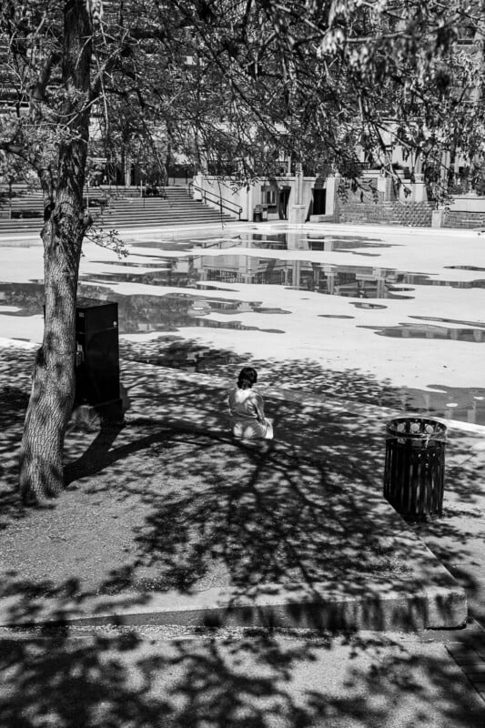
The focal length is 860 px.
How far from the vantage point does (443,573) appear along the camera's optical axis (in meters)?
6.75

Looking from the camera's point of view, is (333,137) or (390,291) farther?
(390,291)

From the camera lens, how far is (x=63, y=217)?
791cm

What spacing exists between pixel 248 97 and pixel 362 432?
447cm

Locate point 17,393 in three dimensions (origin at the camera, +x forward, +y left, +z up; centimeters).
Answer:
(1238, 324, -43)

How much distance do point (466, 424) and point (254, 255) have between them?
1022 inches

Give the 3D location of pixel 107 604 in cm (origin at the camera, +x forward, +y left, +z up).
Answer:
(623, 98, -175)

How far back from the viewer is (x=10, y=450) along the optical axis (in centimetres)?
964

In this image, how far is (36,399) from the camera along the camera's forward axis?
26.7ft

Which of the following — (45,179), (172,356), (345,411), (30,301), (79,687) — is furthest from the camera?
(30,301)

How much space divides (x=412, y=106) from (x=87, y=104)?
286 cm

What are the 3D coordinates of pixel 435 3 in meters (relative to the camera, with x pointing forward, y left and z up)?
(6.19, -1.39, 2.60)

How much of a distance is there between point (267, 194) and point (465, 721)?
58562 millimetres

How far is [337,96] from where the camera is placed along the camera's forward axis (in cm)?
789

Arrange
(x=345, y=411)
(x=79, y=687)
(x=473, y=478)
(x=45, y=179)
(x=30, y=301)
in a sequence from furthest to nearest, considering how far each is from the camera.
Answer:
(x=30, y=301)
(x=345, y=411)
(x=473, y=478)
(x=45, y=179)
(x=79, y=687)

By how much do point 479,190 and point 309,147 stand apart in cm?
185

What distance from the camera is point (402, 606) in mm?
6379

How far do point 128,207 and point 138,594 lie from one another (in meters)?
46.7

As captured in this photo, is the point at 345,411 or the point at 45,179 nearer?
the point at 45,179

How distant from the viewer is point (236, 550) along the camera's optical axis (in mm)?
7207

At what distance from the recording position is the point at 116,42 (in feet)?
28.0

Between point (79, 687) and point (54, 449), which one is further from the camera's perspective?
point (54, 449)

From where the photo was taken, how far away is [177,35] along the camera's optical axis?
10258mm
